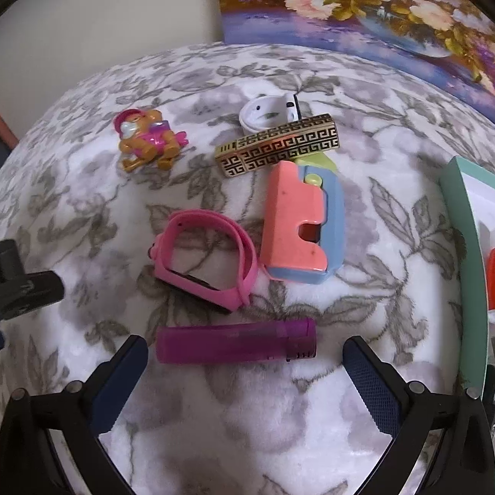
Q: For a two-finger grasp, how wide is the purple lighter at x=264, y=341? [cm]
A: 1.8 centimeters
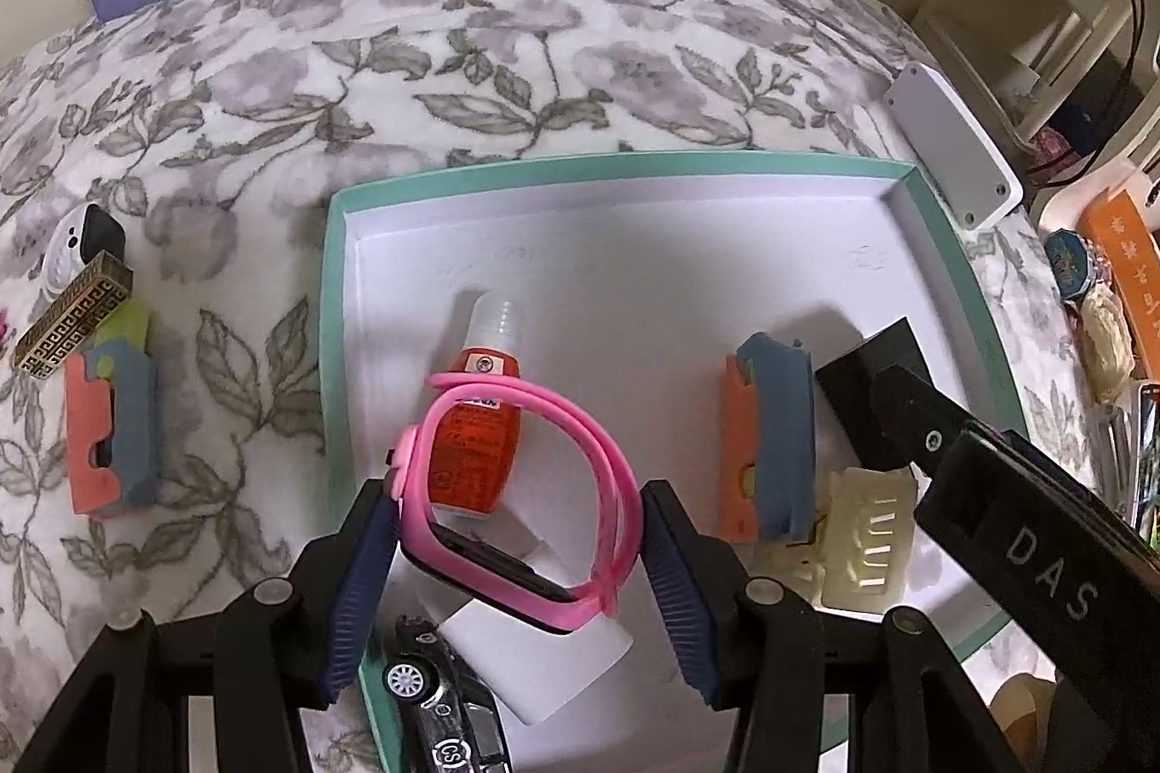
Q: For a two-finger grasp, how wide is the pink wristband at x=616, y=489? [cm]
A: 6.0 centimeters
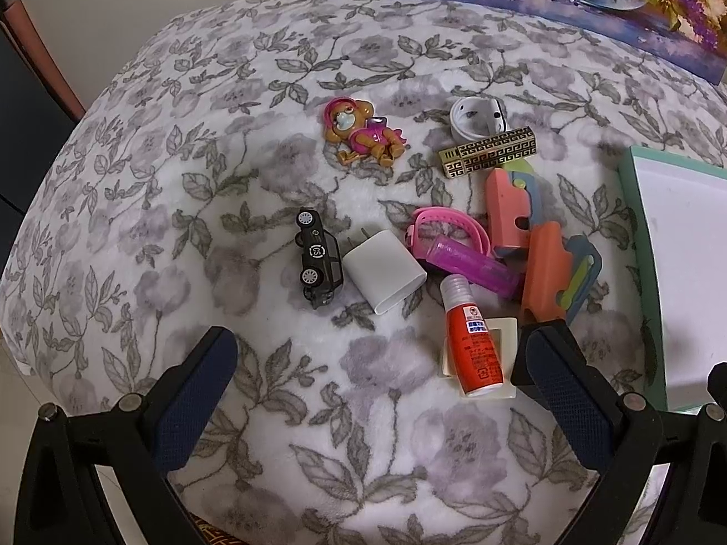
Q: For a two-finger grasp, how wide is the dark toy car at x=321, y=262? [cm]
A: 2.6 centimeters
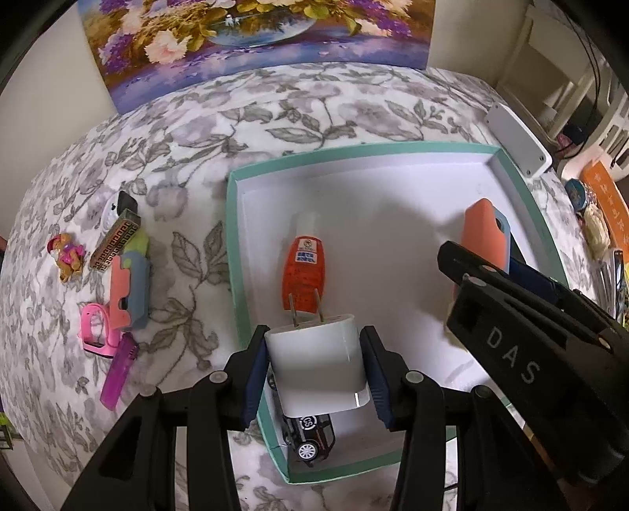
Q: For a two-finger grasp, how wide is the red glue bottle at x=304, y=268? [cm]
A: 2.5 centimeters
